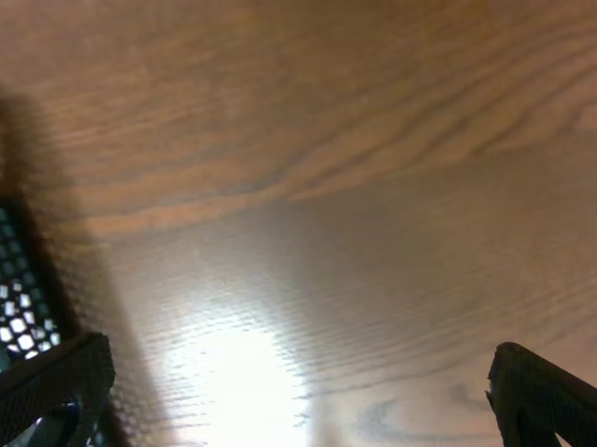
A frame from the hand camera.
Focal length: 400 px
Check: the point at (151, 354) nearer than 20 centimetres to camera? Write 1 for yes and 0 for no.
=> 0
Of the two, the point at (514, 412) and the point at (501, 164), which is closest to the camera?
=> The point at (514, 412) is the nearer one.
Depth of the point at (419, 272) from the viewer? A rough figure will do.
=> The camera is 32 centimetres from the point at (419, 272).
